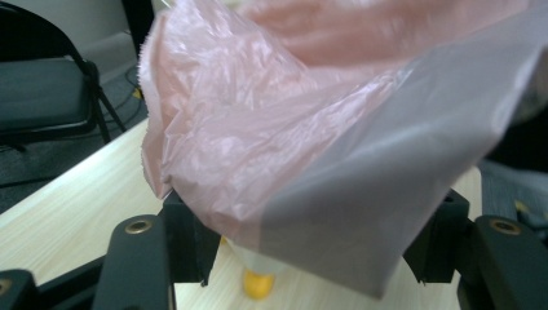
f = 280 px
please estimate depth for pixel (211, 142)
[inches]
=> 3.3
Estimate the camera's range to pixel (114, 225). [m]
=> 0.372
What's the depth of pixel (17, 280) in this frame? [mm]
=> 54
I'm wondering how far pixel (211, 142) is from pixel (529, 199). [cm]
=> 178.4
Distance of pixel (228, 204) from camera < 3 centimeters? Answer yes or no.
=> No
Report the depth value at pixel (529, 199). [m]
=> 1.337
